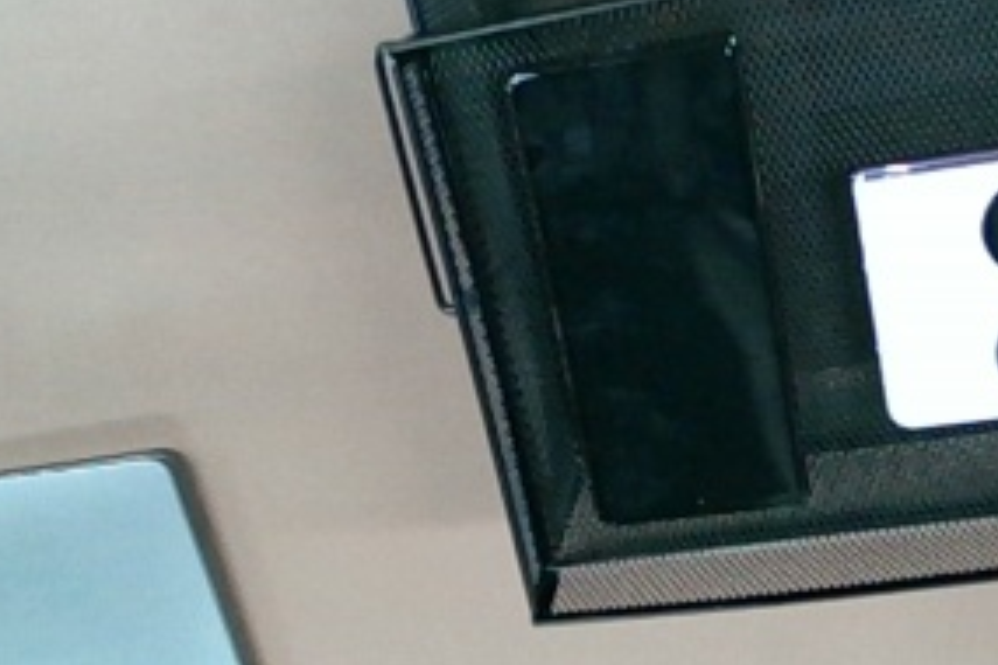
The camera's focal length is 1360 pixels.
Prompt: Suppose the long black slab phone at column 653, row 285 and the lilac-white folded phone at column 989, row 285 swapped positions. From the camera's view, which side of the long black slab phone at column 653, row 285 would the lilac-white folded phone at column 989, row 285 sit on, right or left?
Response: left

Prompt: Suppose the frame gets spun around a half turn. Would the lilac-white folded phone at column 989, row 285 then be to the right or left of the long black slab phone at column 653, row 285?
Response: left

